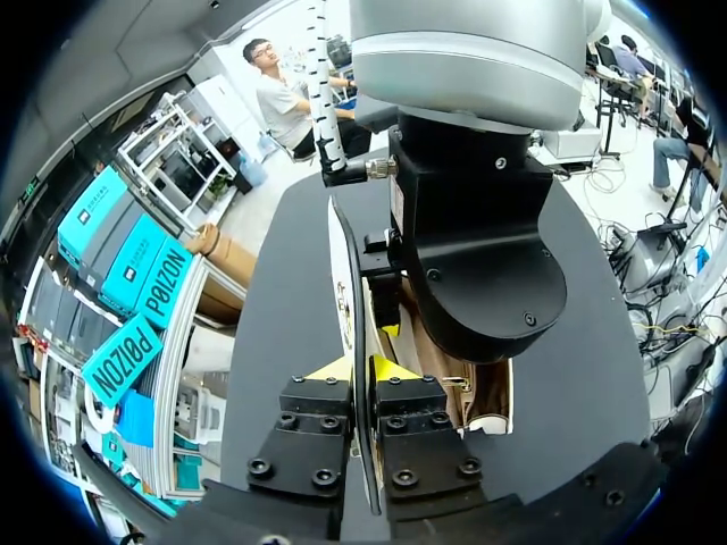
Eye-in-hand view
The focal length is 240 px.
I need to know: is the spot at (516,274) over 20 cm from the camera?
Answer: Nope.
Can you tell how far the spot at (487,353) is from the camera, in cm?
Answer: 8.4 cm.
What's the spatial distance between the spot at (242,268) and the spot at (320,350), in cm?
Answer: 85.0 cm.
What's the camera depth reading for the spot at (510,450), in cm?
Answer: 17.5 cm.
